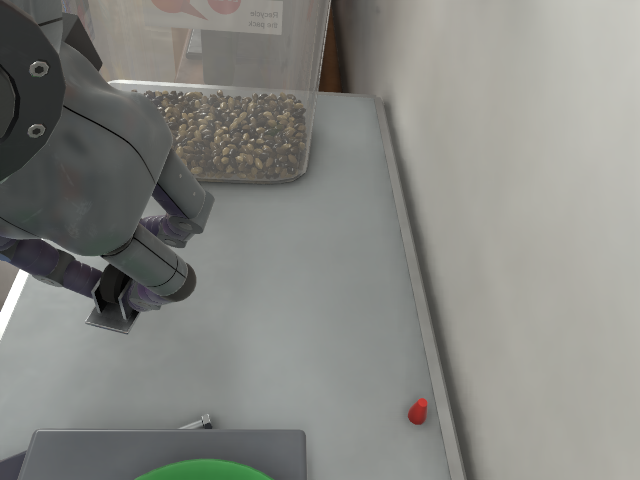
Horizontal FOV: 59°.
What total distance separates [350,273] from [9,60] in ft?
1.674

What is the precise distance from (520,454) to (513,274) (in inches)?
4.73

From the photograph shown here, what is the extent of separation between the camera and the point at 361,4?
1136 mm

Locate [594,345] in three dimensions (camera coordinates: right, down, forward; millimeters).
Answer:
(144, 55, 297)

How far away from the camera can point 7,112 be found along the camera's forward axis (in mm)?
106

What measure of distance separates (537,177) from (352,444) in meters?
0.256

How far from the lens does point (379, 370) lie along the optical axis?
51.6cm

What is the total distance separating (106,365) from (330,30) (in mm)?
1220

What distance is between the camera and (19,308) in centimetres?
52.8

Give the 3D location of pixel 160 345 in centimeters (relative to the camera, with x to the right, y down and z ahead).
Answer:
(-14.5, 9.6, 51.4)

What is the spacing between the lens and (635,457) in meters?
0.261

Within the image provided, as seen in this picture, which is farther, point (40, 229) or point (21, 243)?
point (21, 243)

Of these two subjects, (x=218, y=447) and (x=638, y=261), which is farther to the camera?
(x=218, y=447)

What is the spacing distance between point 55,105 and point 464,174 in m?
0.432

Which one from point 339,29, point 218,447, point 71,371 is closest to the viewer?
point 218,447

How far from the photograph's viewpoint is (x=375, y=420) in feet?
1.578

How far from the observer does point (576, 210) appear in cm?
31.9

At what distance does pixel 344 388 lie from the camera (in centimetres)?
50.0

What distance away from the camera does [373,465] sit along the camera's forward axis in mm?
453

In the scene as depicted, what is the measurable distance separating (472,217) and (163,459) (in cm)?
30.3

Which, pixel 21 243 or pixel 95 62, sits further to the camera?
pixel 21 243

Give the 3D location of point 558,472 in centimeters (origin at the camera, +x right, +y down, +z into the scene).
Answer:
(13.8, 13.5, 32.8)

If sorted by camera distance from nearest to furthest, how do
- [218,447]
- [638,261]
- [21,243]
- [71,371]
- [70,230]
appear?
[70,230] < [638,261] < [21,243] < [218,447] < [71,371]
